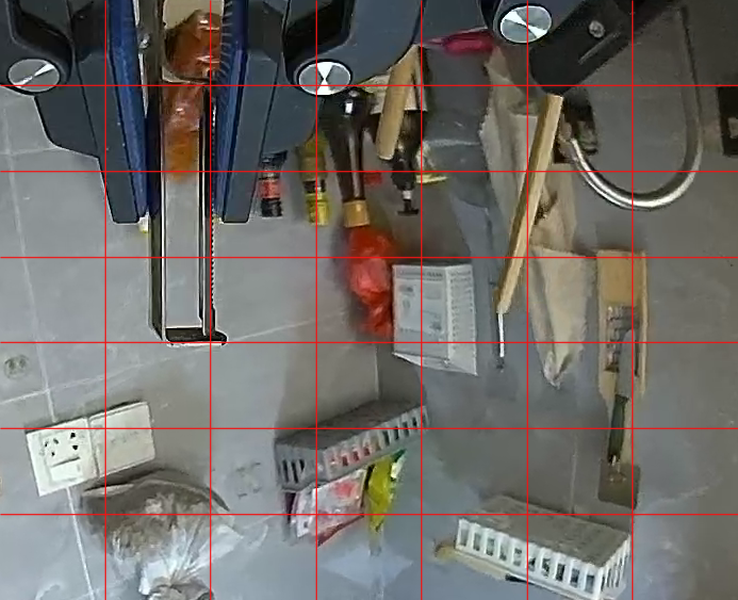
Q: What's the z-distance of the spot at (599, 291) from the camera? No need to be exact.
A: 0.84 metres.
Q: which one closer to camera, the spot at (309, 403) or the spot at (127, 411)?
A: The spot at (127, 411).
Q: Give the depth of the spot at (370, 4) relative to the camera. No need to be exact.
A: 0.07 metres.
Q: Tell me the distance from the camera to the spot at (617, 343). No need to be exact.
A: 0.84 metres.
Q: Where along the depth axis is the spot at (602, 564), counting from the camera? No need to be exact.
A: 0.78 metres.
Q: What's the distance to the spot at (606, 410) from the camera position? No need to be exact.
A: 0.87 metres.
